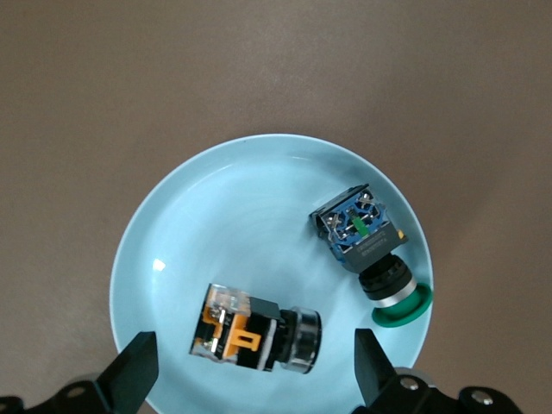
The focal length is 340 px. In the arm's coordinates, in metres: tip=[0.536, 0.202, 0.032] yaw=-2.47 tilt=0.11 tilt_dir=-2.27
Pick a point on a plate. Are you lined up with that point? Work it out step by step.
Plate: at (222, 220)
Where the gripper would land: (257, 330)
Gap right in the picture ~ -0.018 m
Gap up in the picture ~ 0.054 m
Picture right, in the arm's axes = (cos(yaw), sin(yaw)) = (cos(-2.47), sin(-2.47)) = (-0.783, -0.622)
Picture up, in the arm's axes = (-sin(yaw), cos(yaw)) = (0.622, -0.783)
Move = gap right * picture right + gap up * picture up = -0.018 * (-0.783, -0.622) + 0.054 * (0.622, -0.783) = (0.048, -0.031) m
New position = tip + move = (0.536, 0.202) + (0.048, -0.031) = (0.584, 0.171) m
Length of the move = sqrt(0.048**2 + (-0.031)**2) = 0.057 m
Lined up (within 0.02 m)? 0.057 >= 0.02, so no
